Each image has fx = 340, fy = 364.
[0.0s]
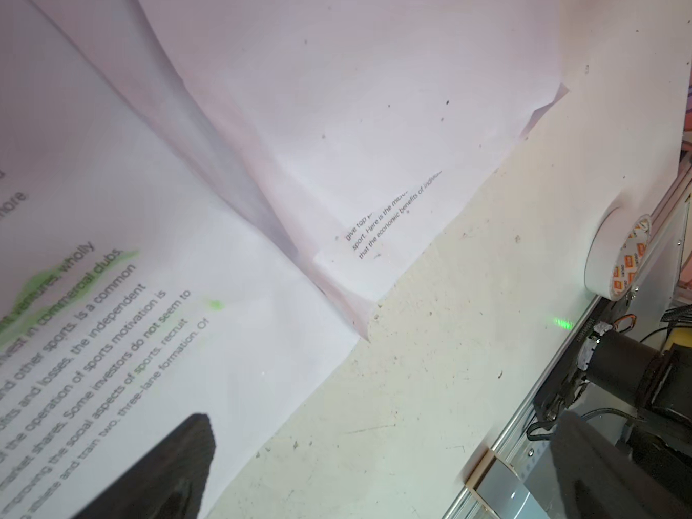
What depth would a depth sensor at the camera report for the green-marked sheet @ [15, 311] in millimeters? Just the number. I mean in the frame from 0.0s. 108
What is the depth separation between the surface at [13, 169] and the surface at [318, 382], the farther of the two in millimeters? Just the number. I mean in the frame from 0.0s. 83
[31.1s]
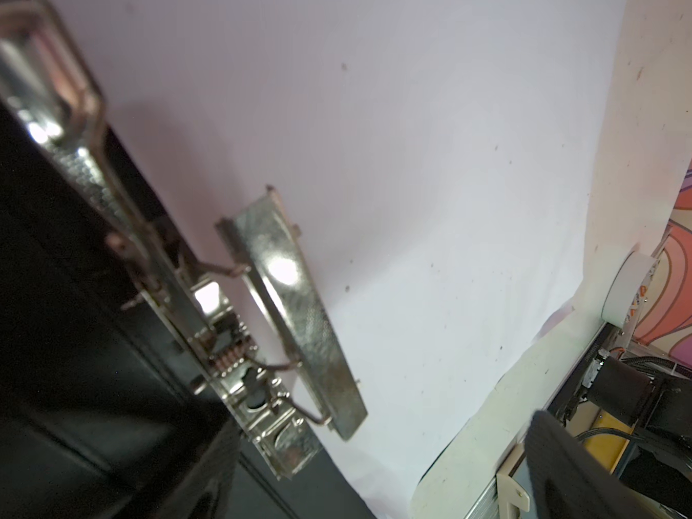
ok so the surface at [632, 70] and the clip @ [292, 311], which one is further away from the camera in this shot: surface at [632, 70]
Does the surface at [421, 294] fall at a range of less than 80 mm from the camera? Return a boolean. False
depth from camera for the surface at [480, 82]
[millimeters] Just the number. 106
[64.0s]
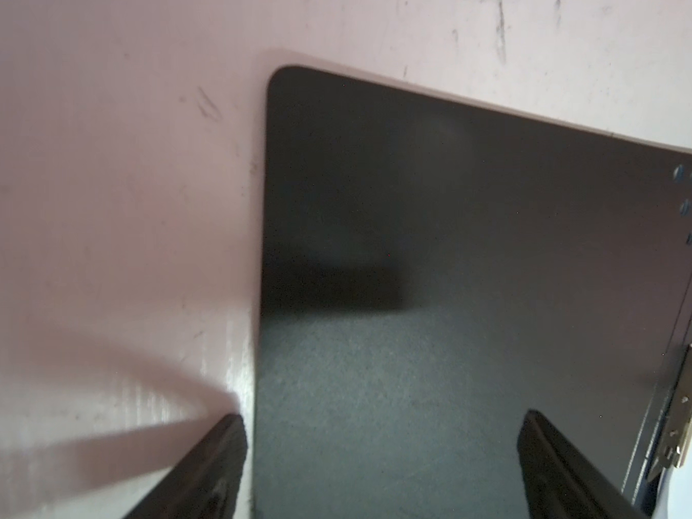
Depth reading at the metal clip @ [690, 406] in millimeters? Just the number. 205
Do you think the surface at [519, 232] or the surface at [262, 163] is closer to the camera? surface at [262, 163]
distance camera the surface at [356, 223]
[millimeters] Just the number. 96
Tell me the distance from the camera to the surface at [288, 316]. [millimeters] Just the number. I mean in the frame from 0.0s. 158
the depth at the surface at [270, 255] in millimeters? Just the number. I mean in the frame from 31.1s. 63
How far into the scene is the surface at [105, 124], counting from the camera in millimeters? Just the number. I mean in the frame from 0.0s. 104
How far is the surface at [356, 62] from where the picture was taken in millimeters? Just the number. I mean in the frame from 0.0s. 136
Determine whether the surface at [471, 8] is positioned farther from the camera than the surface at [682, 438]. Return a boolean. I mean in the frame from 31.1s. False
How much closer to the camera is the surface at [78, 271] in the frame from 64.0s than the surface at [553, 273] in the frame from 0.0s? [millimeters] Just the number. 217
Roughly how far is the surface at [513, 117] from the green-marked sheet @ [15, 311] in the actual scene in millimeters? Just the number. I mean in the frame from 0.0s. 238
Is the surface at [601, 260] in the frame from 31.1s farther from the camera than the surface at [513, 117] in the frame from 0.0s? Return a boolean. True
